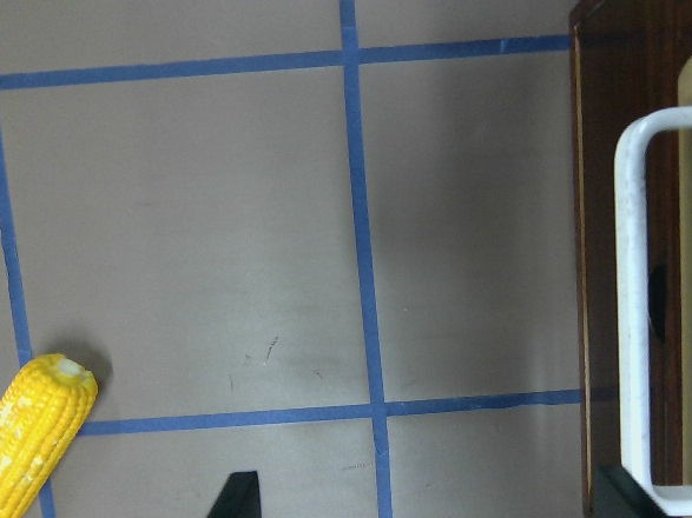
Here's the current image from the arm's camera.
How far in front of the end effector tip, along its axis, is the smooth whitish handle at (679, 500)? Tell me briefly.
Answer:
5.8 centimeters forward.
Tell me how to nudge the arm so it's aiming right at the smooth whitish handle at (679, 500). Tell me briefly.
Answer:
The offset is 10.9 centimeters right and 3.7 centimeters down.
